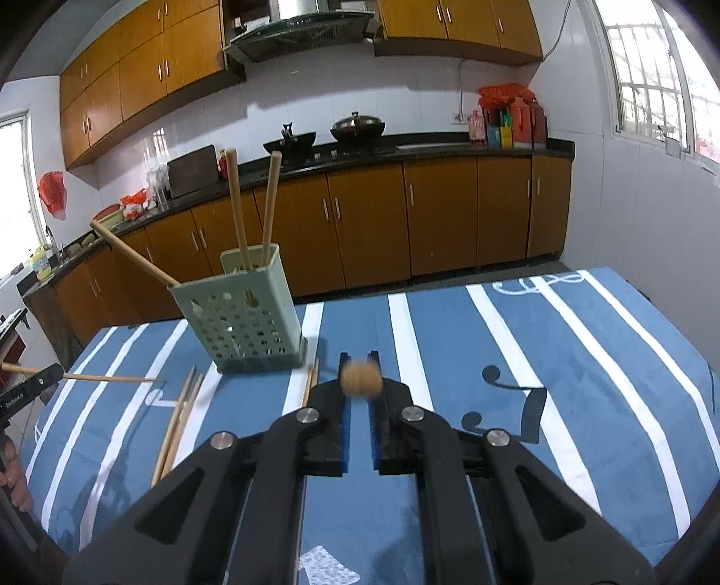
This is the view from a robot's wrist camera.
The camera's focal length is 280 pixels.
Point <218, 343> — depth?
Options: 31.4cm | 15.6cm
31.4cm
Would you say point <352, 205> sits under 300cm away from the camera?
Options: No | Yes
Yes
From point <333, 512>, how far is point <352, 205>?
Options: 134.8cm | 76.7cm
134.8cm
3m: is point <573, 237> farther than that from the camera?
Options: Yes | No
No
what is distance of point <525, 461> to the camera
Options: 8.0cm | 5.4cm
5.4cm
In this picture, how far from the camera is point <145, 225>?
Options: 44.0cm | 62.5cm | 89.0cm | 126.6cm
126.6cm
